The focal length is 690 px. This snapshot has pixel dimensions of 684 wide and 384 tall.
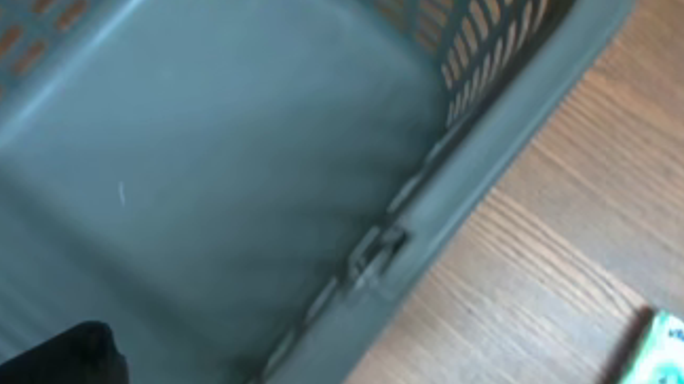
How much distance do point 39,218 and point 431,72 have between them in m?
0.262

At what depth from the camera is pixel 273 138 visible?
0.464 metres

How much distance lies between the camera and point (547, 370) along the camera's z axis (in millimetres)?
457

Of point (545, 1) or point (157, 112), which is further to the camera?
point (157, 112)

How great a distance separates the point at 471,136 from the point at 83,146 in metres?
0.342

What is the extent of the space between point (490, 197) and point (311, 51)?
159mm

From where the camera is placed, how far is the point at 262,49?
18.56 inches

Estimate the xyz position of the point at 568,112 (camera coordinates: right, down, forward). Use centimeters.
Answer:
(16.4, -5.7, 47.7)

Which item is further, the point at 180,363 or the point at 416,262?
the point at 180,363

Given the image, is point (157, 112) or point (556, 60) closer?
point (556, 60)

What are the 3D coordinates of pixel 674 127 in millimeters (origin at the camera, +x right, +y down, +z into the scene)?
(243, -46, 469)

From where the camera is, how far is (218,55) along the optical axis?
0.473m

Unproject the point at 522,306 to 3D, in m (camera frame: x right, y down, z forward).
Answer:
(0.123, 0.079, 0.463)

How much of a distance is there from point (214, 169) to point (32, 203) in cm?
11.1

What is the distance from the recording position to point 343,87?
0.464 m

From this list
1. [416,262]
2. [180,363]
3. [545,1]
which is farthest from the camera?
[180,363]

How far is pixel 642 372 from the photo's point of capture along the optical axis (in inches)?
16.94

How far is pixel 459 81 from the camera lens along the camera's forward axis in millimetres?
413

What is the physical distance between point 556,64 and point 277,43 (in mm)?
303

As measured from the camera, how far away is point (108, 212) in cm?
46.7

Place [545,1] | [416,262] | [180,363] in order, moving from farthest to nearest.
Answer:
1. [180,363]
2. [545,1]
3. [416,262]

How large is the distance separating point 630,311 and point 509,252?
3.66 inches

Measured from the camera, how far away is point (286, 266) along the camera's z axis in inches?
17.81
